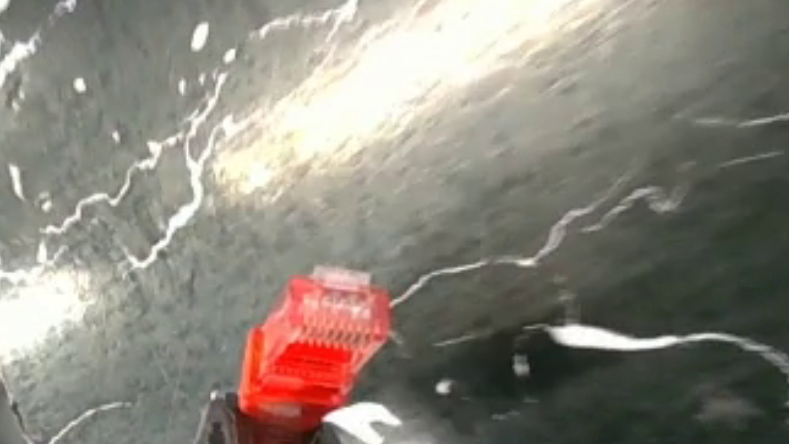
[request] I'm curious how wide the red plug @ <329, 322> is. Report lengths in inches. Answer in a sentence.
[reply] The true width of the red plug @ <329, 322> is 0.5 in.
[request] How far is the red plug @ <329, 322> from where the picture was taken, in inches? Answer in a sentence.
[reply] In camera coordinates, the red plug @ <329, 322> has a depth of 4.2 in.
